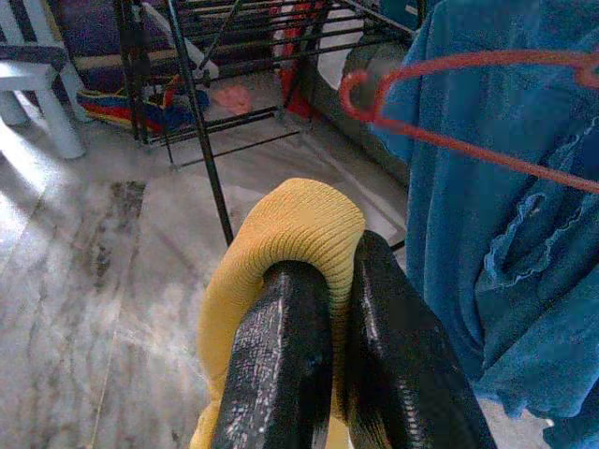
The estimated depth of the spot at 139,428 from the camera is 0.69 m.
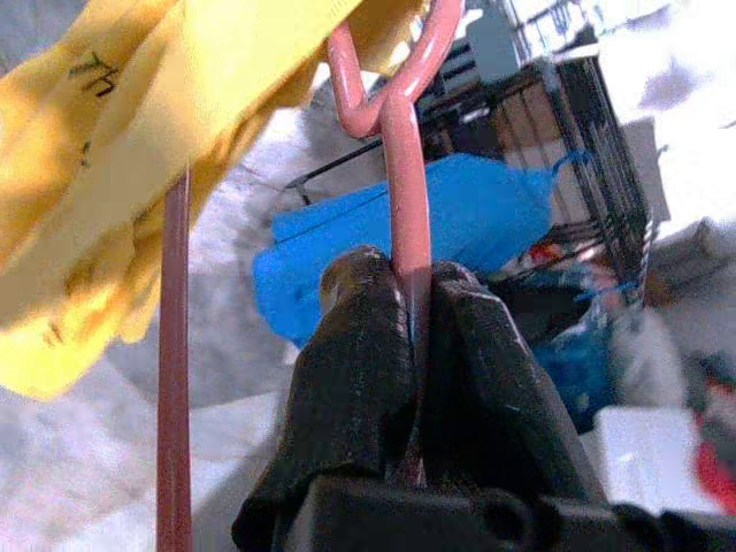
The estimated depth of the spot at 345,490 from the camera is 0.06 m.
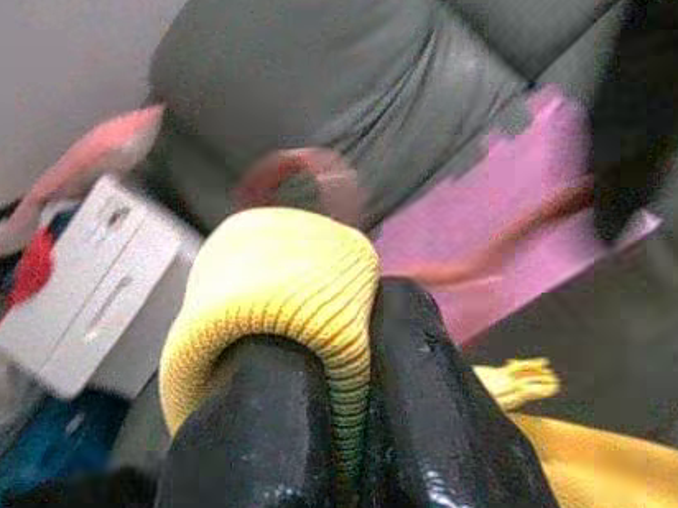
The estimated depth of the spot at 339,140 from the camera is 1.21 m.
